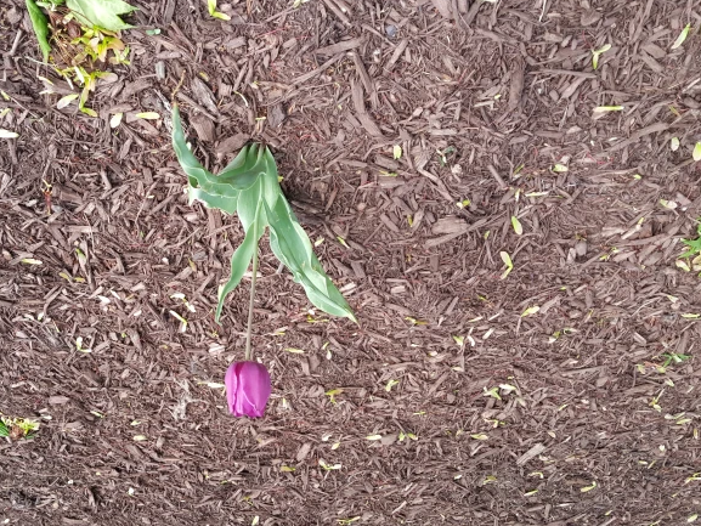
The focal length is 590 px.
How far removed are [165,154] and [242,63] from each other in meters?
0.22

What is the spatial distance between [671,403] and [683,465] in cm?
19

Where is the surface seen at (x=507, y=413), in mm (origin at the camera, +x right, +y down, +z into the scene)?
(338, 329, 1344)

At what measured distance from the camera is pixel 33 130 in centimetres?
101

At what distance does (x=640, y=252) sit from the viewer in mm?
1217

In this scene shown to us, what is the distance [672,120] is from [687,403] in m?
0.65

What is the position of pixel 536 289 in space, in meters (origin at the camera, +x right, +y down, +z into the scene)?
(0.37, 0.05, 1.23)

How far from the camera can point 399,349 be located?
1247 millimetres

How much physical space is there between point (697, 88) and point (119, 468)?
1.37 metres

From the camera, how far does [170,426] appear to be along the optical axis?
1.27 meters

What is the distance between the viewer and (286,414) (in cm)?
129

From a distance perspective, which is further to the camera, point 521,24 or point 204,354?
point 204,354

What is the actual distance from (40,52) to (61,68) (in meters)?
0.04

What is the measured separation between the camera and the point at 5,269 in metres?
1.10

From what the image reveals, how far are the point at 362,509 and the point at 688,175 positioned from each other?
0.97 m

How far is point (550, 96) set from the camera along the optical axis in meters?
1.07

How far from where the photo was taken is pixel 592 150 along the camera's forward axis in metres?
1.12

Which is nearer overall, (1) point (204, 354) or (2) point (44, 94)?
(2) point (44, 94)

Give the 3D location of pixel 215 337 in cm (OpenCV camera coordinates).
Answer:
(-28, 15, 119)

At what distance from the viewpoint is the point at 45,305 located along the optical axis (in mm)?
1131
